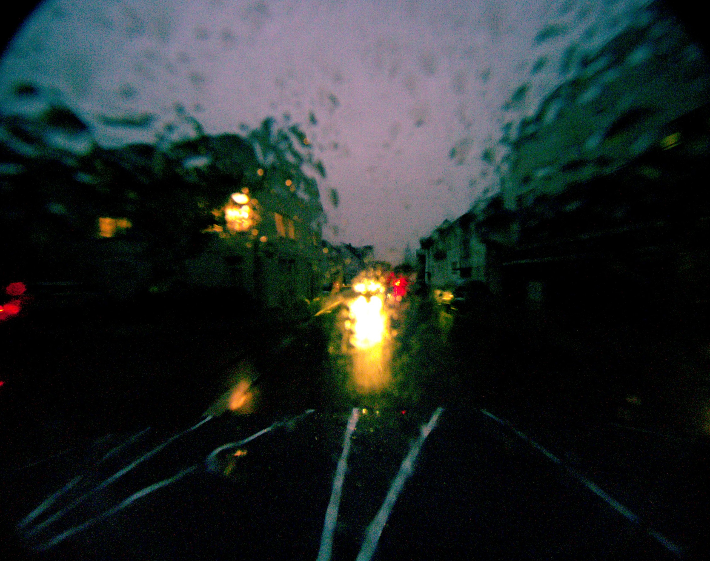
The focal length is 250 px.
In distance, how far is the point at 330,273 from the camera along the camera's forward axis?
57.3 m

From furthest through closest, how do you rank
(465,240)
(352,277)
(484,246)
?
(352,277)
(465,240)
(484,246)

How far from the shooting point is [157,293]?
11.7 metres

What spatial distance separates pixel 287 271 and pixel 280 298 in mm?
1721

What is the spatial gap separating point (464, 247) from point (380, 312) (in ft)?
50.3

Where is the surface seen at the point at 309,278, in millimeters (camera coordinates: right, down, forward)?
(-3421, -348, 18017)

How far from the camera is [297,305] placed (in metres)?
16.0

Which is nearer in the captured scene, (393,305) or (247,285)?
(247,285)

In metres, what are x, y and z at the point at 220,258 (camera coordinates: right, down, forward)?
(-7.48, -1.34, 13.71)

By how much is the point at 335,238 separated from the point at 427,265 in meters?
43.6

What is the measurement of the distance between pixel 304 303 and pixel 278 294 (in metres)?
3.92

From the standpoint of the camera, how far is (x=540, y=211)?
35.2ft

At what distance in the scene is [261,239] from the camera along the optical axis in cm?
1205

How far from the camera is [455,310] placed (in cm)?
1273

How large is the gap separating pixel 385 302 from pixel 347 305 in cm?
308

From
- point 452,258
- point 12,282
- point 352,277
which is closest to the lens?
point 12,282

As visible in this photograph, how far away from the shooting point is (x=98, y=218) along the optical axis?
13958mm

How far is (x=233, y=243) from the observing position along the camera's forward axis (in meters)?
12.5

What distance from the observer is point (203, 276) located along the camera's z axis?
12874 mm

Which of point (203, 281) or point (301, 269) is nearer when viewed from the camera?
point (203, 281)

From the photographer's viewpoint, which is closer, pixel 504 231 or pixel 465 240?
pixel 504 231

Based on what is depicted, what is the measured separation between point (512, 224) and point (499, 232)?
1247 mm

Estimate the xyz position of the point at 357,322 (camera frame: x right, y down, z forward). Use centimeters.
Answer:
(3, 154, 979)
